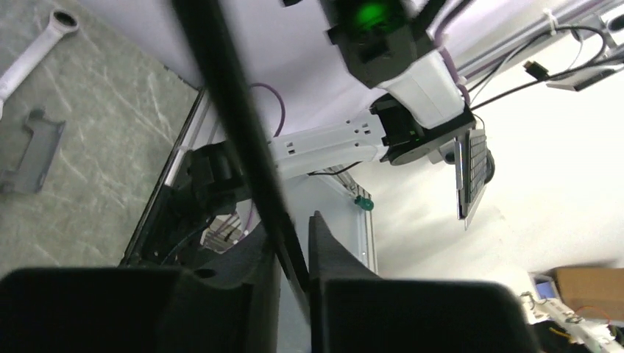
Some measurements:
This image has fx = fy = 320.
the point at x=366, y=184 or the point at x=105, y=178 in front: point at x=105, y=178
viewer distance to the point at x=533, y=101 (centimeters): 80.1
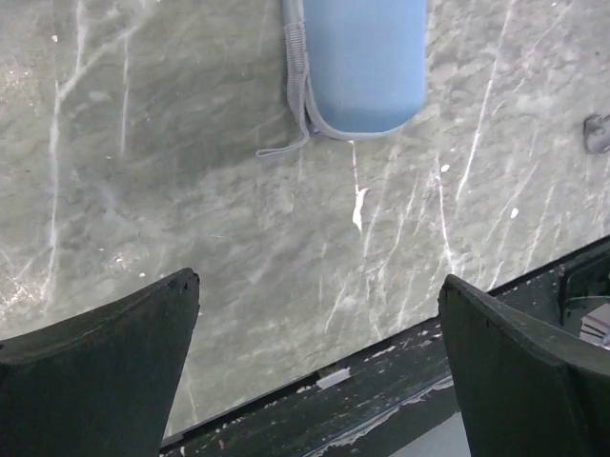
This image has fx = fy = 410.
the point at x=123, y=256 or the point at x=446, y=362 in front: point at x=123, y=256
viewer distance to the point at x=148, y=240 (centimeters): 24.2
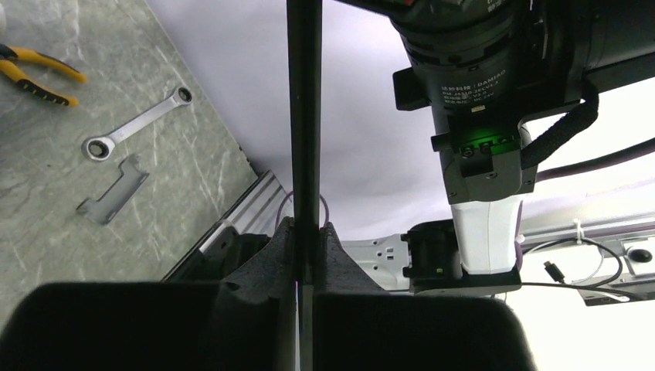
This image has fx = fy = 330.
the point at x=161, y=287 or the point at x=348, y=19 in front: point at x=161, y=287
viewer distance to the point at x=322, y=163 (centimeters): 71.7
